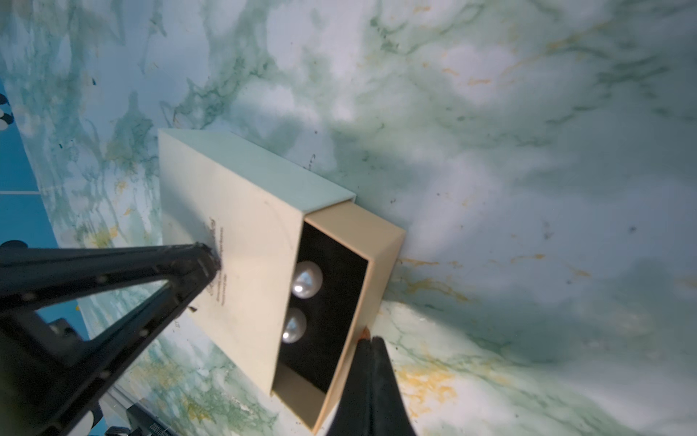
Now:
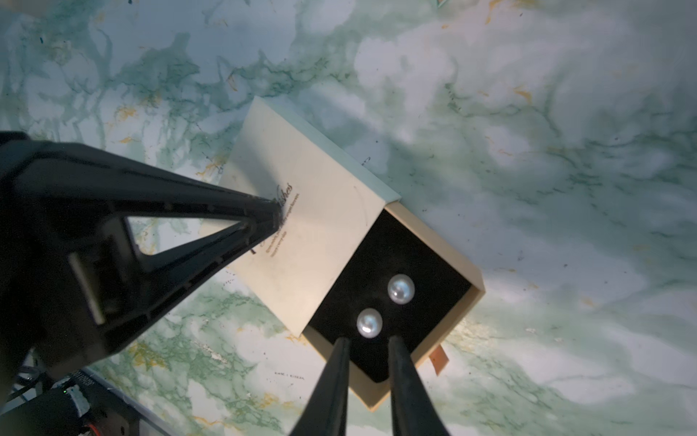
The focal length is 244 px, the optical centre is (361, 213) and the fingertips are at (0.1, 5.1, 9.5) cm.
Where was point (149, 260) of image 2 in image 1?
[81, 349]
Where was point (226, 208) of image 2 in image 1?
[125, 274]
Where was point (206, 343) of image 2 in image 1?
[233, 394]
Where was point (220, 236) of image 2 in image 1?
[148, 302]
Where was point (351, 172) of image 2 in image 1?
[259, 185]
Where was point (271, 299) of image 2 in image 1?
[235, 355]
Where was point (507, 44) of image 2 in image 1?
out of view
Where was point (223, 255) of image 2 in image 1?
[146, 326]
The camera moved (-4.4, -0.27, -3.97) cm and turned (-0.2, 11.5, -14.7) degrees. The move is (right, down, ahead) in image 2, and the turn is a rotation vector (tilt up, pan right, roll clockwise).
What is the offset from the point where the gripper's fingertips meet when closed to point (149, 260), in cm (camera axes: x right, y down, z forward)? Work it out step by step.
In image 1: (81, 349)
Lens distortion: small
Corrected for the turn = (81, 349) rotated by (0.2, -11.5, 14.7) degrees = (-108, 286)
Shift in x = -108 − 149 = -257 px
Pixels from centre = -108 − 361 = -469 px
Depth = (focal length × move right − pixels from centre × move ahead) ÷ shift = (244 × (-4.4) − (-469) × (-3.97)) ÷ (-257) = (-1073.6 − 1861.93) ÷ (-257) = -2935.53 ÷ (-257) = 11.4 cm
Right of the camera ≈ -10.0 cm
Down from the camera ≈ 2.0 cm
Offset = (right, down, depth) − fingertips = (-10.0, 2.0, 11.4) − (0.1, 5.1, 9.5) = (-10.1, -3.1, 1.9) cm
Between the fingers? no
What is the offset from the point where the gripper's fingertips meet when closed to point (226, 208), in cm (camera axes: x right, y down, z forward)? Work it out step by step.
In image 1: (125, 274)
Lens distortion: small
Corrected for the turn = (125, 274) rotated by (0.2, -11.5, 14.7) degrees = (-5, 203)
Shift in x = -5 − 226 = -231 px
Pixels from centre = -5 − 361 = -366 px
Depth = (focal length × move right − pixels from centre × move ahead) ÷ shift = (244 × (-4.4) − (-366) × (-3.97)) ÷ (-231) = (-1073.6 − 1453.02) ÷ (-231) = -2526.62 ÷ (-231) = 10.9 cm
Right of the camera = (x − centre x) × depth ÷ focal length = (226 − 361) × 10.9 ÷ 244 = -6.0 cm
Down from the camera = (y − centre y) × depth ÷ focal length = (208 − 213) × 10.9 ÷ 244 = -0.2 cm
Offset = (right, down, depth) − fingertips = (-6.0, -0.2, 10.9) − (0.1, 5.1, 9.5) = (-6.1, -5.3, 1.4) cm
Between the fingers? no
